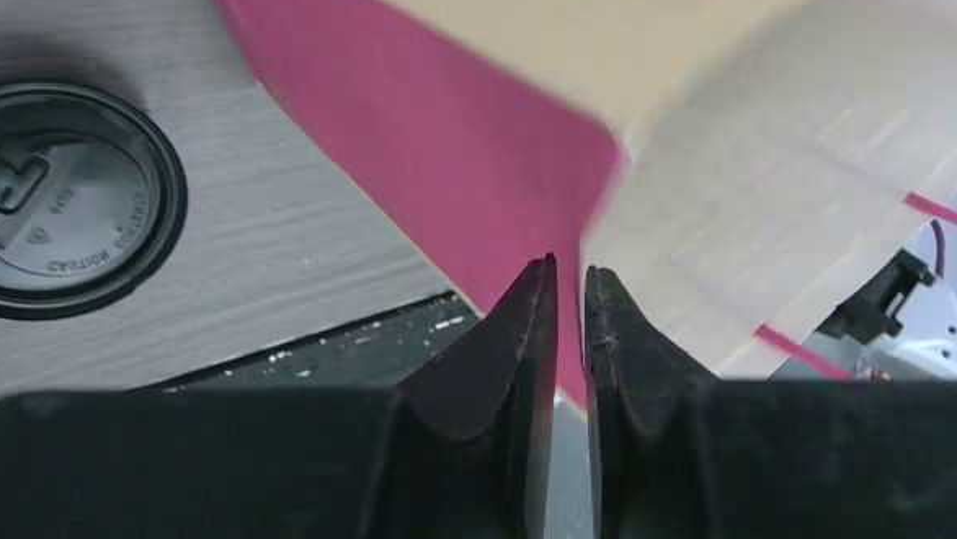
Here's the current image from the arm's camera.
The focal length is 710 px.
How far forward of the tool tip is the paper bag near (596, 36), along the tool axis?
2.0 cm in the pointing direction.
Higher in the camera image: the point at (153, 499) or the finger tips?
The finger tips are higher in the camera image.
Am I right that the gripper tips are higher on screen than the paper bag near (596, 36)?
Nope.
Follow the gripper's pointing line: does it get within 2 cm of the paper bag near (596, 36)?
Nope.
